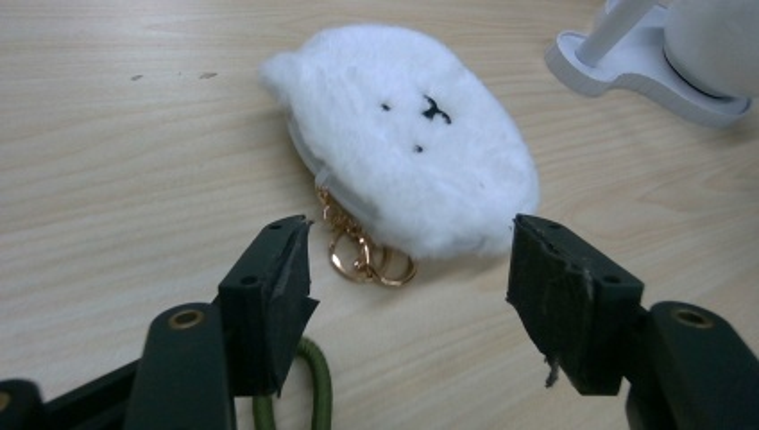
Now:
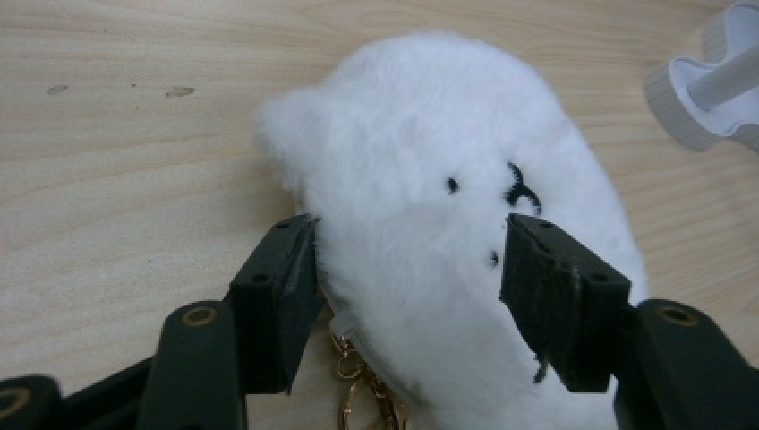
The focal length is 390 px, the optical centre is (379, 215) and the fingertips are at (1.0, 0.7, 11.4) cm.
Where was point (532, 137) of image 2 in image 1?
[439, 78]
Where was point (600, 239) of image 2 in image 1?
[493, 136]
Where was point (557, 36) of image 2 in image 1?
[469, 27]
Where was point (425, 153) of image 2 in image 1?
[363, 86]
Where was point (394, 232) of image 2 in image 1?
[346, 120]
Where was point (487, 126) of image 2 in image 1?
[407, 74]
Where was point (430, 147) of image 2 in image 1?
[367, 85]
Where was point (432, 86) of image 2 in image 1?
[366, 52]
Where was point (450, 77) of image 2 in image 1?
[378, 46]
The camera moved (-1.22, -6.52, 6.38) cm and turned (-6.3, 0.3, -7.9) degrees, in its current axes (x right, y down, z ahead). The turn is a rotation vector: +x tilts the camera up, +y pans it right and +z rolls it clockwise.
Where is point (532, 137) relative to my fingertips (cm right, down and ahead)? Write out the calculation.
Same point in image 1: (439, 78)
Lens distortion: small
Corrected for the turn = (439, 78) rotated by (6.3, -0.3, 7.9) degrees = (462, 38)
Disparity in y = 38 − 137 = -99 px
Pixels from centre = 38 − 215 = -177 px
Depth = (focal length × move down − pixels from centre × move ahead) ÷ disparity = (390 × (-6.52) − (-177) × 6.38) ÷ (-99) = (-2542.8 − (-1129.26)) ÷ (-99) = -1413.54 ÷ (-99) = 14.3 cm
Right of the camera = (x − centre x) × depth ÷ focal length = (532 − 379) × 14.3 ÷ 390 = 5.6 cm
Down from the camera = (y − centre y) × depth ÷ focal length = (137 − 215) × 14.3 ÷ 390 = -2.9 cm
From the fingertips = (right, down, depth) − fingertips = (5.6, -2.9, 14.3) − (1.0, 0.7, 11.4) = (4.6, -3.6, 2.9) cm
Between the fingers? no
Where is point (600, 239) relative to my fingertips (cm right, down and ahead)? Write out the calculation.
Same point in image 1: (493, 136)
Lens distortion: small
Corrected for the turn = (493, 136) rotated by (6.3, -0.3, 7.9) degrees = (507, 107)
Disparity in y = 107 − 239 = -132 px
Pixels from centre = 107 − 215 = -108 px
Depth = (focal length × move down − pixels from centre × move ahead) ÷ disparity = (390 × (-6.52) − (-108) × 6.38) ÷ (-132) = (-2542.8 − (-689.04)) ÷ (-132) = -1853.76 ÷ (-132) = 14.0 cm
Right of the camera = (x − centre x) × depth ÷ focal length = (600 − 379) × 14.0 ÷ 390 = 7.9 cm
Down from the camera = (y − centre y) × depth ÷ focal length = (239 − 215) × 14.0 ÷ 390 = 0.9 cm
From the fingertips = (right, down, depth) − fingertips = (7.9, 0.9, 14.0) − (1.0, 0.7, 11.4) = (6.9, 0.2, 2.6) cm
Between the fingers? no
